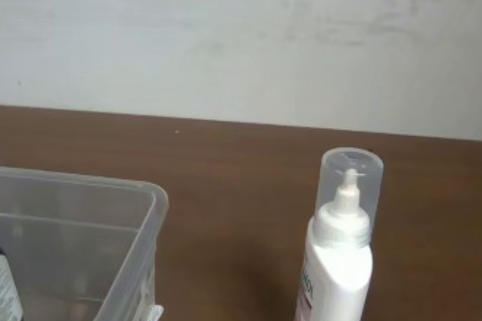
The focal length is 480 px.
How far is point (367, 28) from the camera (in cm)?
56.3
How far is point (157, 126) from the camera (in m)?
0.610
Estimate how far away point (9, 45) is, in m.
0.614
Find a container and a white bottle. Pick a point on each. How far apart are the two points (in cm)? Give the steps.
Container: at (75, 223), depth ≈ 30.3 cm
White bottle: at (338, 254), depth ≈ 23.8 cm
Gap across the image ≈ 15.4 cm
Depth gap = 30.3 − 23.8 = 6.5 cm
Straight-line distance = √(gap across the image² + depth gap²) = √(15.4² + 6.5²) = 16.7 cm
